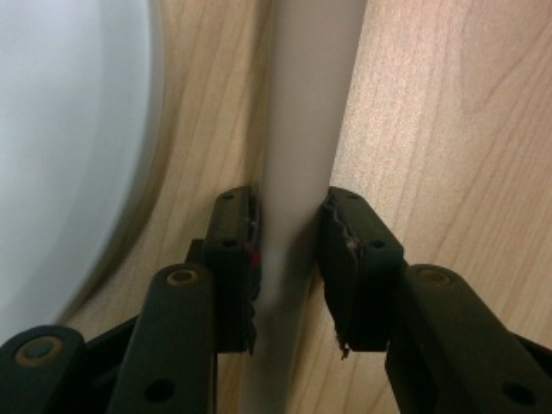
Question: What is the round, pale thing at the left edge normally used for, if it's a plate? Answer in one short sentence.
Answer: A plate is normally used for serving and eating food.

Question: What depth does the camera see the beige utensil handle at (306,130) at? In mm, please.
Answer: Approximately 79 mm.

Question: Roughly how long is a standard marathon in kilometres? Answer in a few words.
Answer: About 42 kilometres

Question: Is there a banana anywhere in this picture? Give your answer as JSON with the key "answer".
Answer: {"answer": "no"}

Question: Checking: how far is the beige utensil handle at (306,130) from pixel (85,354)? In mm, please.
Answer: They're about 58 mm apart.

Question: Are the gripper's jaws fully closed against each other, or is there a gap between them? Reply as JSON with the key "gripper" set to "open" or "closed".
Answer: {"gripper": "open"}

